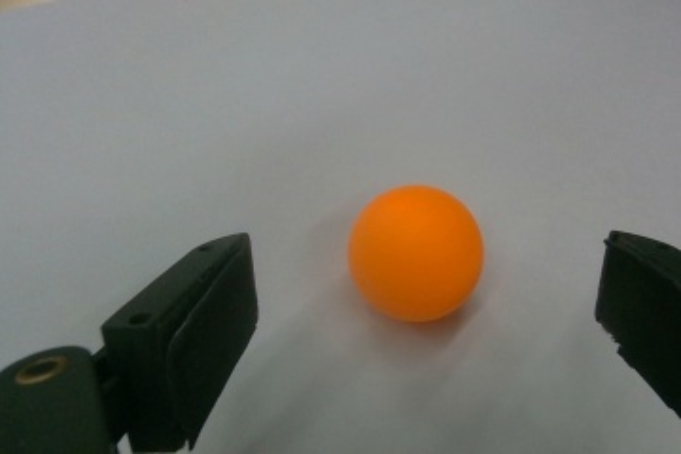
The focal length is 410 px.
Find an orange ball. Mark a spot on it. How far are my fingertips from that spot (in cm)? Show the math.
Where the fingertips would meet: at (423, 250), depth ≈ 11.2 cm
Orange ball: at (417, 252), depth ≈ 10.4 cm
Forward = object depth − fingertip depth = 10.4 − 11.2 = -0.8 cm
Right of the fingertips ≈ -0.2 cm
Down from the fingertips ≈ 0.0 cm
Total distance = √(forward² + right² + down²) = √((-0.8)² + (-0.2)² + 0.0²) = 0.8 cm
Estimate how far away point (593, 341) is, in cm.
13.3
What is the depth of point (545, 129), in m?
0.194
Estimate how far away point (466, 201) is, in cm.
16.1
